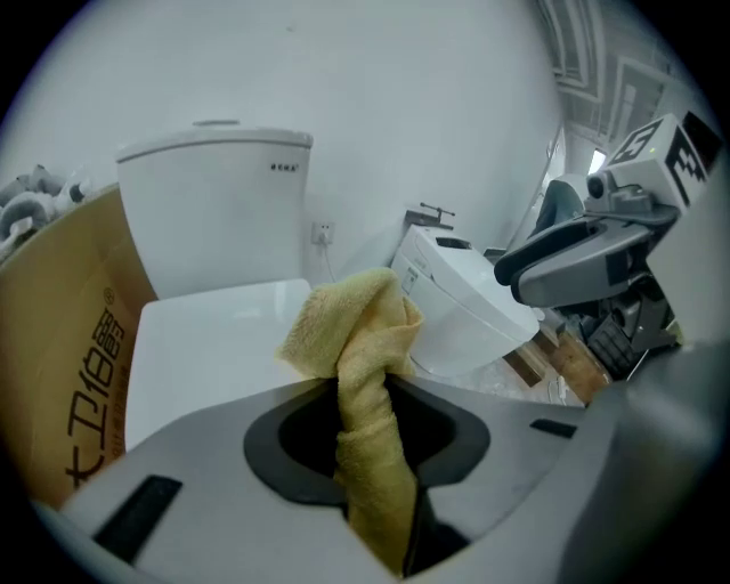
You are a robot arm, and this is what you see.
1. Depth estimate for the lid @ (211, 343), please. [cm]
22.2
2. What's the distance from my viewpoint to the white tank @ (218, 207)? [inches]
9.2
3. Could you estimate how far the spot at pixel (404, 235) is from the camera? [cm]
84.2
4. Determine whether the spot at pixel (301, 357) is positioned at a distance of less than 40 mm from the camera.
no
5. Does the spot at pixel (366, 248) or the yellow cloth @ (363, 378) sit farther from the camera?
spot at pixel (366, 248)
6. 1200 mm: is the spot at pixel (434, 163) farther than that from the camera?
no
